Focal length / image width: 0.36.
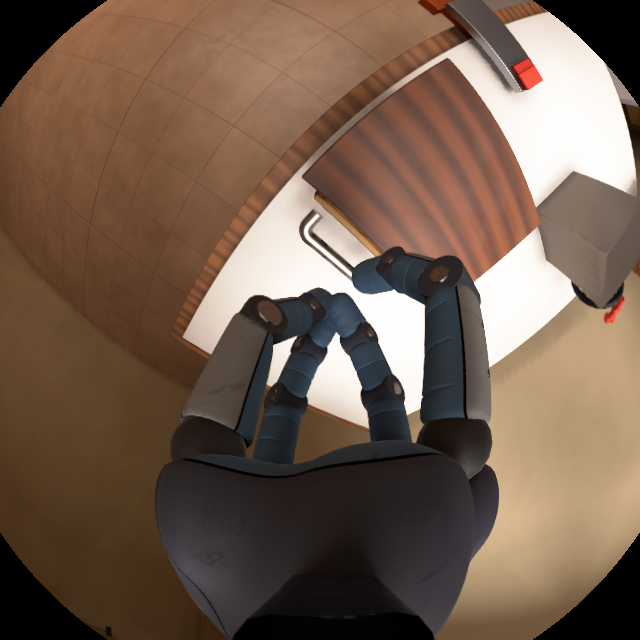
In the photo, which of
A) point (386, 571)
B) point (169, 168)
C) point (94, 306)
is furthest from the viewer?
point (94, 306)

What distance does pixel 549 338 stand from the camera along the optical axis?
43.6 centimetres

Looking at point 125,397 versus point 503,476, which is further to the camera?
point 125,397

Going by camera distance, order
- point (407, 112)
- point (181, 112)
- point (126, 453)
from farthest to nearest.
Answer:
point (126, 453) > point (181, 112) > point (407, 112)

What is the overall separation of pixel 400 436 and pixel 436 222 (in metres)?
0.159

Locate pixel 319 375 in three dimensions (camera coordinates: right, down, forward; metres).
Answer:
(-0.001, 0.122, 0.499)

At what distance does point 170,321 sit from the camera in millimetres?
1393

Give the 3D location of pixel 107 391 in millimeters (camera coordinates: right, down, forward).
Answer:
(-1748, 588, 1269)

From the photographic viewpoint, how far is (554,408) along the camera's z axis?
341mm

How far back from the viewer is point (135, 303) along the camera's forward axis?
1.287m

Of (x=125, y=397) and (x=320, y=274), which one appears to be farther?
(x=125, y=397)

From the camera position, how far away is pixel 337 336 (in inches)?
16.72

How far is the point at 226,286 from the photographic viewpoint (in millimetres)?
355

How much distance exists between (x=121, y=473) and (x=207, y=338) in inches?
69.12

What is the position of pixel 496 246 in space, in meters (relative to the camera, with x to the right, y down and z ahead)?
(0.168, -0.070, 0.168)

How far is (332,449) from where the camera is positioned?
885mm

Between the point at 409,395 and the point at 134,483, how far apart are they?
6.466ft

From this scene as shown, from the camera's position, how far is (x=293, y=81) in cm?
58.5

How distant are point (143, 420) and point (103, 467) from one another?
567mm

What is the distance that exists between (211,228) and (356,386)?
100.4cm

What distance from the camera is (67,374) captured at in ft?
3.356

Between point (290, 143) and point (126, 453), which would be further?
point (126, 453)

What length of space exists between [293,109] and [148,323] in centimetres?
165.0
